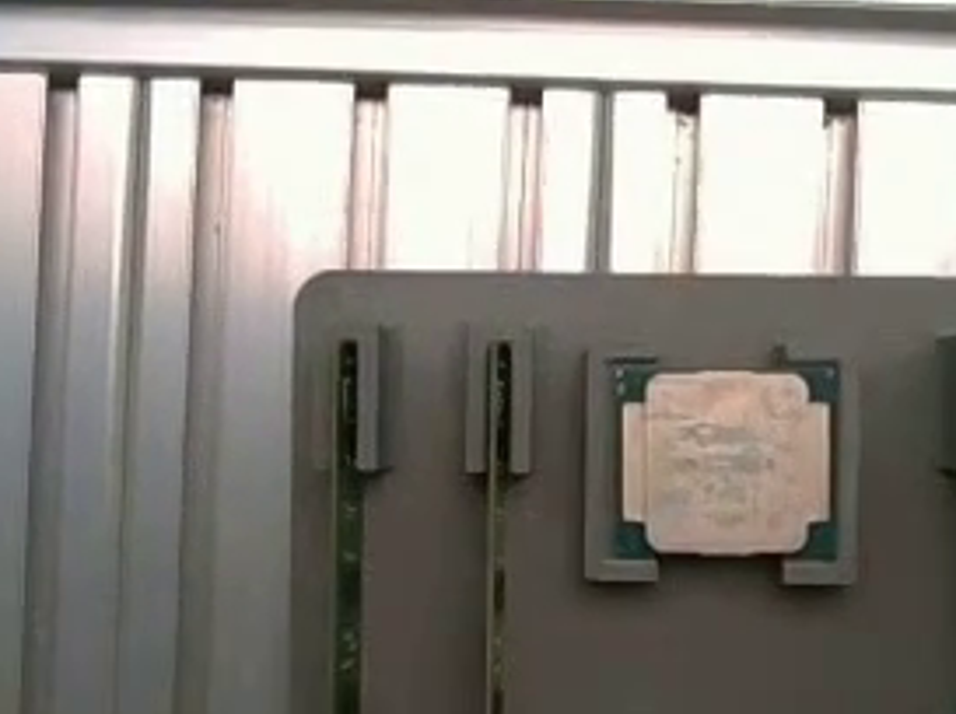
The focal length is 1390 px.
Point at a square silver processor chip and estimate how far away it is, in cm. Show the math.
Location: (723, 446)
Opposite edges: (621, 463), (831, 463)
Span in the image = 831 - 621 = 210 px
Real span ≈ 5.0 cm
Distance = focal length · real span / span in the image = 1390 · 5.0 / 210 = 33.1 cm
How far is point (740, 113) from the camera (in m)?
0.350
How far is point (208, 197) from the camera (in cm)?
35.5
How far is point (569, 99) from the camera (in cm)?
35.2
